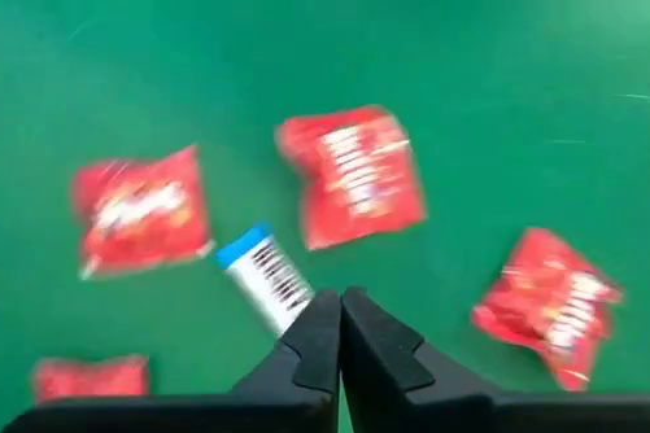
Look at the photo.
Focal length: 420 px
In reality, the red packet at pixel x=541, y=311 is seven centimetres wide.
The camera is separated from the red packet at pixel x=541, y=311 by twenty-five centimetres.
